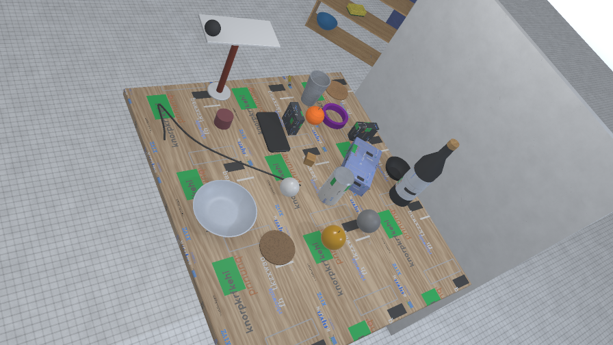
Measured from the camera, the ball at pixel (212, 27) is 1.22 m away.
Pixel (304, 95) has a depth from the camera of 1.60 m.
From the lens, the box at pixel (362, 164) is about 1.49 m away.
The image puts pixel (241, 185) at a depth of 1.30 m.
